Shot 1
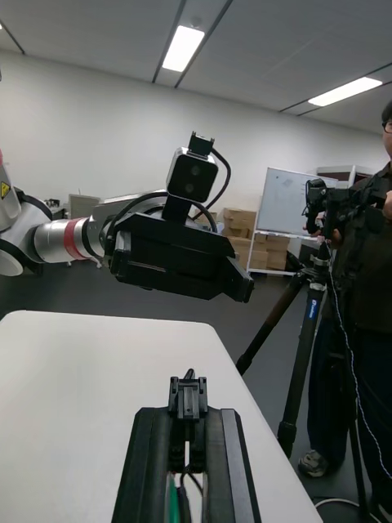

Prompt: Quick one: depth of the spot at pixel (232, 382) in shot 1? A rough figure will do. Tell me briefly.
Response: Close to 87 centimetres.

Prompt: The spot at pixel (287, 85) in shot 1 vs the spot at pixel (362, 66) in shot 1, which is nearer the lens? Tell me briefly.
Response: The spot at pixel (362, 66) in shot 1 sits closer.

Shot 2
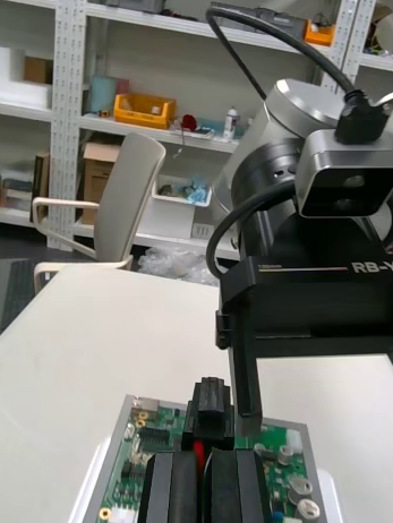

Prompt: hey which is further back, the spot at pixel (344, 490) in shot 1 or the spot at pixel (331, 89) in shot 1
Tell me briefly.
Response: The farther one is the spot at pixel (331, 89) in shot 1.

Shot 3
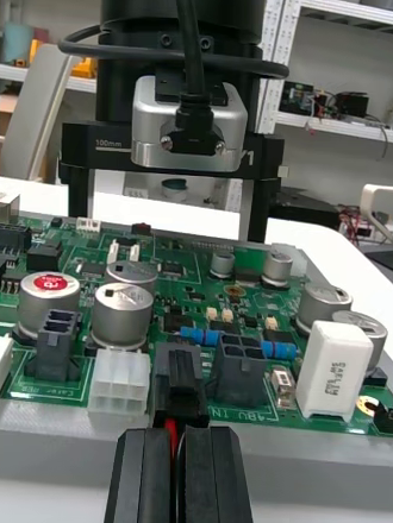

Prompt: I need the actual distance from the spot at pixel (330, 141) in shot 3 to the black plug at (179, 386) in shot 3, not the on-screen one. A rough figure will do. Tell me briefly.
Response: Roughly 297 centimetres.

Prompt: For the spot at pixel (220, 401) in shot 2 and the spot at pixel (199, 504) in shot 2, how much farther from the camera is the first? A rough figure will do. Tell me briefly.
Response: The spot at pixel (220, 401) in shot 2 sits 3 centimetres further back.

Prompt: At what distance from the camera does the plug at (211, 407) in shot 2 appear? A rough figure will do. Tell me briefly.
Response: The depth is 12 centimetres.

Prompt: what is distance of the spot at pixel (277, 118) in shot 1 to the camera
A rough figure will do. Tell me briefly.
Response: Roughly 533 centimetres from the viewpoint.

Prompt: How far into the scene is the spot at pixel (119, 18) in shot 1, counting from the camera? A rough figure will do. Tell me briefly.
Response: The spot at pixel (119, 18) in shot 1 sits about 335 centimetres away.

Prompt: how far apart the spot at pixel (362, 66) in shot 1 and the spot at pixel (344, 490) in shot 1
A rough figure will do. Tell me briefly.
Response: It comes to 400 centimetres.

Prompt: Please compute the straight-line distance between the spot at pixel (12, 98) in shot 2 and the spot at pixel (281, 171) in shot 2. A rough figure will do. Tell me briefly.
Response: Straight line: 279 centimetres.

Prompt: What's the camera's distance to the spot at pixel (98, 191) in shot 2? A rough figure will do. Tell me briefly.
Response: Roughly 271 centimetres from the viewpoint.

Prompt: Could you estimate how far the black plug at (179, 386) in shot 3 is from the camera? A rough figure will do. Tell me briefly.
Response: 11 centimetres from the camera.

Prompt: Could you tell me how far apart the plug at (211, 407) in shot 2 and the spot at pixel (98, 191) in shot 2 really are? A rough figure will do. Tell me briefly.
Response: Straight line: 269 centimetres.

